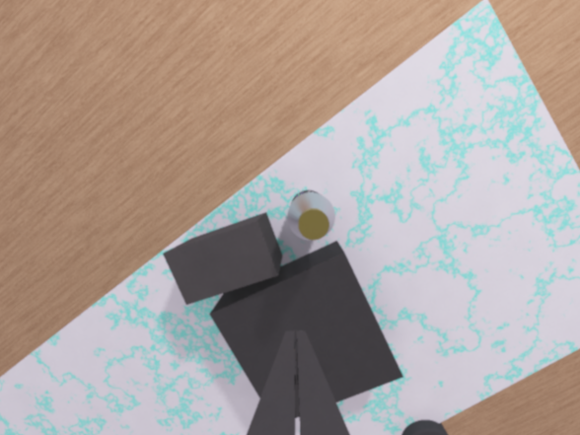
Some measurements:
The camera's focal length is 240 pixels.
> Move the jaws to point at the bottle: how far each way?
16 millimeters to the right / 61 millimeters up
> How far must the fingertips go to be at the spot at (348,184)?
about 281 millimeters
> Looking at this frame, how far are the fingertips from the box @ (225,258)?
about 190 millimeters
> How much more must the gripper move forward for its fingers to be level with the box @ (317,309)?
about 178 millimeters
> The spot at (350,390) closer than 220 millimeters to the fingertips? Reply YES or NO.
NO
> I'm trying to aim at the spot at (362,170) — tell me the sideways and up/down shift.
110 millimeters to the right / 109 millimeters up
> Compute the distance along the gripper's forward axis from the finger tips to the bottle.
about 86 millimeters
